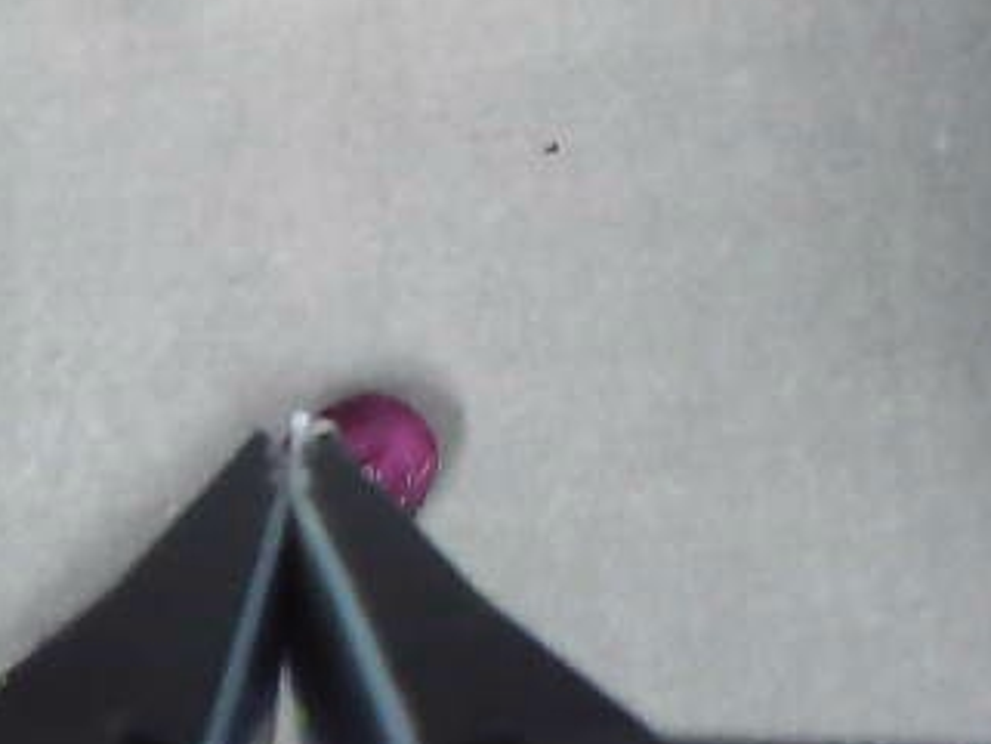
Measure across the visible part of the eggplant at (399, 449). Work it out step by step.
Actual span ≈ 3.4 cm
Endpoints: (353, 396), (430, 485)
Apparent span = sqrt((430 - 353)^2 + (485 - 396)^2) = 118 px
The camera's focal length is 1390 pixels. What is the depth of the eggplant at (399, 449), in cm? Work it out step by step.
Depth = focal length * actual span / apparent span = 1390 * 3.4 / 118 = 40.1 cm
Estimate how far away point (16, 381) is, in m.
0.467
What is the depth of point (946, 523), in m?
0.405
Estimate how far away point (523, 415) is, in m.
0.436
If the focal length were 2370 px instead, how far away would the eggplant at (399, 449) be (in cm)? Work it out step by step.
Depth = focal length * actual span / apparent span = 2370 * 3.4 / 118 = 68.3 cm
